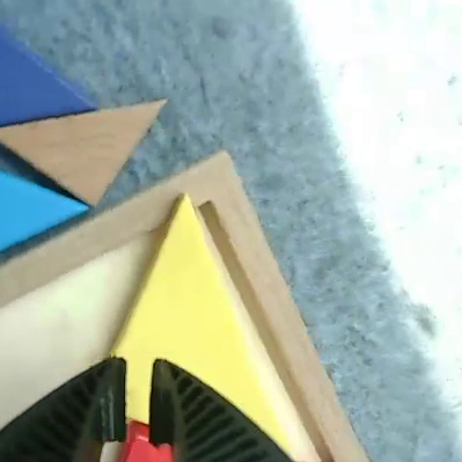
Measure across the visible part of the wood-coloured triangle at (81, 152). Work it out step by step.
True span: about 2.4 cm
Edges: (75, 114), (91, 203)
Span in pixels = sqrt((91 - 75)^2 + (203 - 114)^2) = 90 px
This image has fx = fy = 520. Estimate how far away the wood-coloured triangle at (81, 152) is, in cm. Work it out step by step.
Depth = focal length * true span / span in pixels = 520 * 2.4 / 90 = 13.9 cm
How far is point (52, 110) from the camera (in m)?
0.137
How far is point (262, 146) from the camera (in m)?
0.153
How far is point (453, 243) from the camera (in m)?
0.164
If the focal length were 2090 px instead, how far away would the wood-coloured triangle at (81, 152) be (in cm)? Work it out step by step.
Depth = focal length * true span / span in pixels = 2090 * 2.4 / 90 = 55.7 cm
